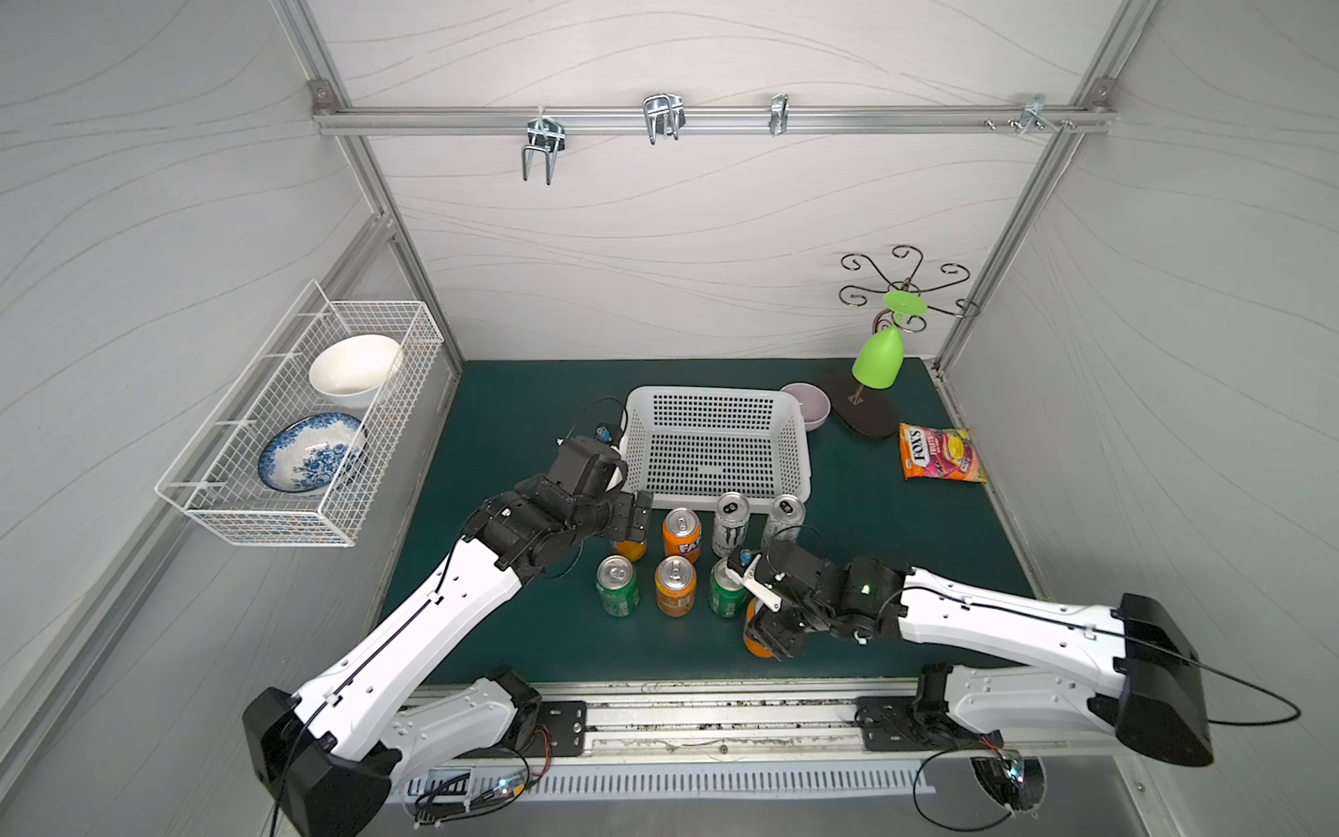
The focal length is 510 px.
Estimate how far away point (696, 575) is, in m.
0.81
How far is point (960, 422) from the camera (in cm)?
120.4
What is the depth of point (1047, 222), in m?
0.94
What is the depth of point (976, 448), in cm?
115.4
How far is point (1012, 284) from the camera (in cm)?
104.7
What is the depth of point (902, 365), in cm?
96.5
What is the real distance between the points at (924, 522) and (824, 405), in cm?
30.0
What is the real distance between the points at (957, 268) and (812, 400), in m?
0.37
